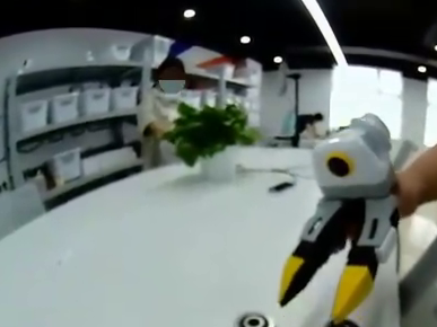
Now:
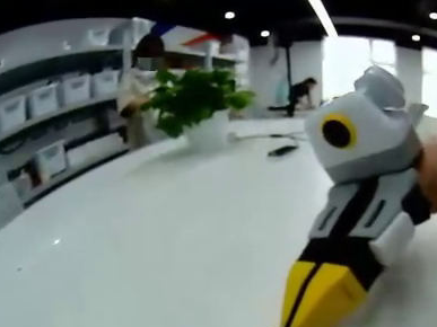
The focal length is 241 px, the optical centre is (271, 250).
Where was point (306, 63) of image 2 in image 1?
[315, 92]
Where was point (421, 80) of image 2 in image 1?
[425, 111]
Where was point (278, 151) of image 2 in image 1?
[277, 187]
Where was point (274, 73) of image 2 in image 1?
[283, 103]
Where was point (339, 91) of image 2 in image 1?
[344, 122]
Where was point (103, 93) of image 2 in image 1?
[121, 107]
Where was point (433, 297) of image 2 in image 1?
[368, 301]
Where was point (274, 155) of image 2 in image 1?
[274, 190]
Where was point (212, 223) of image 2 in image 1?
[222, 244]
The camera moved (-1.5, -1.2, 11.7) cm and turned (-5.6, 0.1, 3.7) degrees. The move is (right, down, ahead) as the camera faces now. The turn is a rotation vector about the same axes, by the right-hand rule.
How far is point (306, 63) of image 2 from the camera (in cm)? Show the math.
Same point in image 1: (315, 92)
Lens distortion: too large to triangulate
Estimated depth ≈ 370.3 cm
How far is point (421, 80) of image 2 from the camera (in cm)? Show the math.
Same point in image 1: (425, 111)
Lens distortion: too large to triangulate
Estimated depth ≈ 308.5 cm
